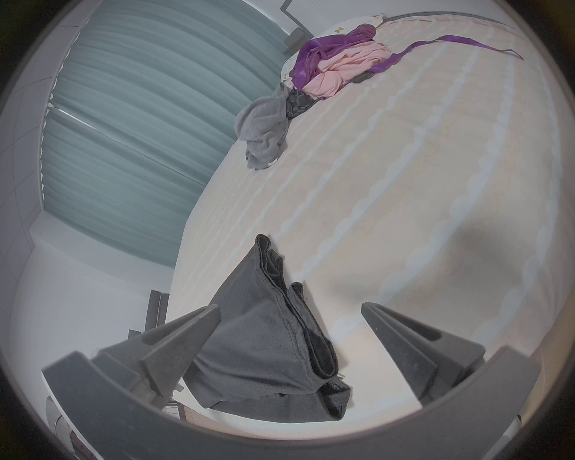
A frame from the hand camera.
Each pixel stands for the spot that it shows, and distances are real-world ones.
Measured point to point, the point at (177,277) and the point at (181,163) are 45.7 inches apart.
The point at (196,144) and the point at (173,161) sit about 11.9 inches from each other.
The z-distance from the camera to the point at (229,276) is 10.7 inches.
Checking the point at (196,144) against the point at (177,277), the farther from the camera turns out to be the point at (196,144).
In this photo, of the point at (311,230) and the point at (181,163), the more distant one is the point at (181,163).
